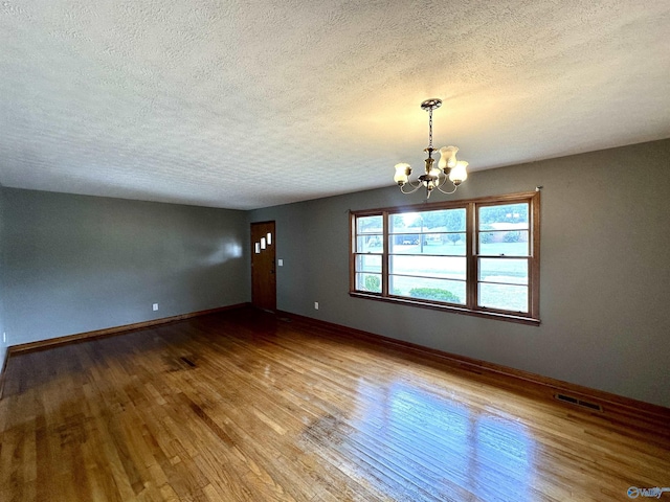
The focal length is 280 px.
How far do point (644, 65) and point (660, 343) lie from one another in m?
2.40

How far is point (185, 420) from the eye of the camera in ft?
7.78

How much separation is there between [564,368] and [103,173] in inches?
219

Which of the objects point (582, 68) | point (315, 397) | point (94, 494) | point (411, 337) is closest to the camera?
point (582, 68)

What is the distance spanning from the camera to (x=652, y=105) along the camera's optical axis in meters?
1.77

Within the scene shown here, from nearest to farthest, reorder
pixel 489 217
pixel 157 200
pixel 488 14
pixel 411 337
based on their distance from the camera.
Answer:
pixel 488 14
pixel 489 217
pixel 411 337
pixel 157 200

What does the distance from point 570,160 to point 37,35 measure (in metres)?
3.95

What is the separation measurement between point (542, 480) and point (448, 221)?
2.67 m

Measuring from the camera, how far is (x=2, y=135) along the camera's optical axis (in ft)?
6.93

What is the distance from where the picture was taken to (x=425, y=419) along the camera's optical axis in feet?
7.79

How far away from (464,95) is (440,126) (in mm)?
427

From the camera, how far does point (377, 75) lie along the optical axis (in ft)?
4.72

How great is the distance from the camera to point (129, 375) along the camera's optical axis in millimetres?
3211

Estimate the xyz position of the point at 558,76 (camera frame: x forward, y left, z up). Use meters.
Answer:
(1.46, -1.18, 0.92)

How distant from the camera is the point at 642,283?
247 centimetres

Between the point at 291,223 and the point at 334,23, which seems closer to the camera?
the point at 334,23

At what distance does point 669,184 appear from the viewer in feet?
7.72

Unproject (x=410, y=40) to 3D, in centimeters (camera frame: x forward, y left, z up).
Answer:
(119, -33, 91)

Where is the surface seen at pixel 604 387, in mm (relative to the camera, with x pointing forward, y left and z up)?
(2633, -2576, -1305)

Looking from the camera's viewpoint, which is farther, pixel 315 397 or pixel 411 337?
pixel 411 337

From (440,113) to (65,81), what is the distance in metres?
2.17

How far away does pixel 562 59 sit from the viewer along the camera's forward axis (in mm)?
1313

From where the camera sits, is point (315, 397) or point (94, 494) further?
point (315, 397)
